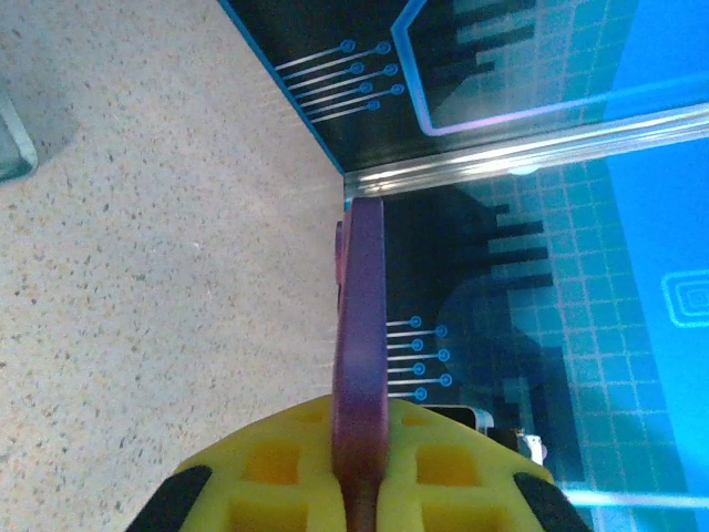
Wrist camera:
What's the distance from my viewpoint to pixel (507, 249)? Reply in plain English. Roughly 67.6 cm.
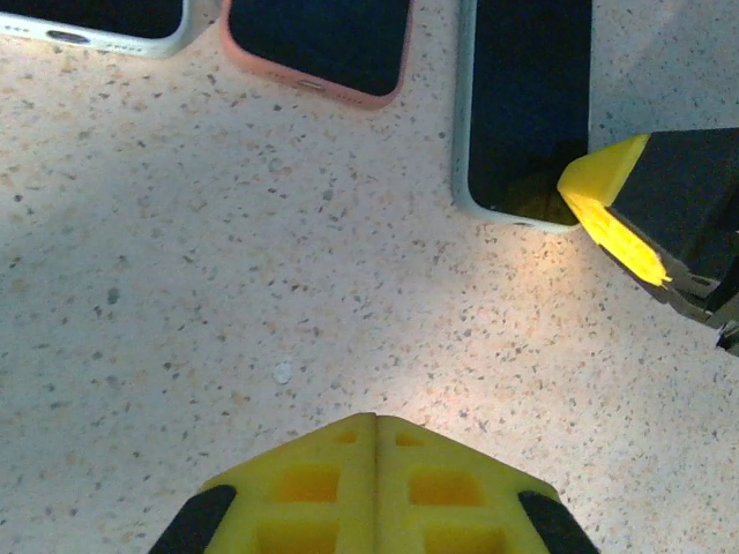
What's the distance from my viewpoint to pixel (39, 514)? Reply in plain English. Roughly 13.7 cm.
